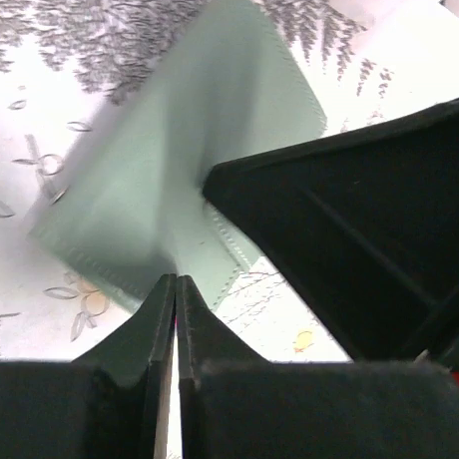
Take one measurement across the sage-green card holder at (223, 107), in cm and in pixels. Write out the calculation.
Actual size ≈ 11.1 cm
Opposite edges: (105, 292), (291, 54)
Apparent size = √((291 - 105)² + (292 - 54)²) = 302 px
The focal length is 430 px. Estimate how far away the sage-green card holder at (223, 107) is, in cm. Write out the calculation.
Distance = focal length · actual size / apparent size = 430 · 11.1 / 302 = 15.8 cm
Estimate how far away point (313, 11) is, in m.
0.187
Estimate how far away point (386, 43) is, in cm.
16.3
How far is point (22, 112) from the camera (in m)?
0.124
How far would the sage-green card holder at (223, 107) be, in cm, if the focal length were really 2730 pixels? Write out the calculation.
Distance = focal length · actual size / apparent size = 2730 · 11.1 / 302 = 100.3 cm
